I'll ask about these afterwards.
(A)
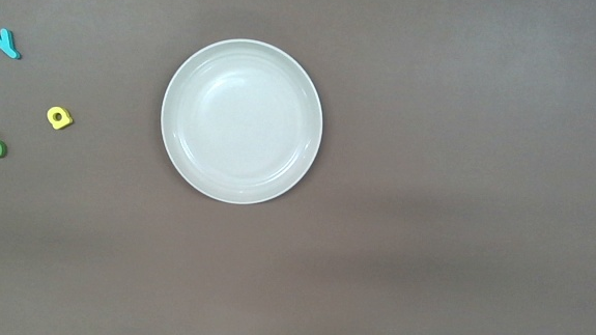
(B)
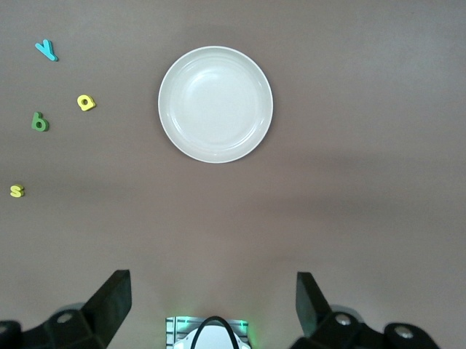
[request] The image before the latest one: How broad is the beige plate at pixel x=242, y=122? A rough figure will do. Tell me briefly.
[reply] Somewhere near 20 cm.
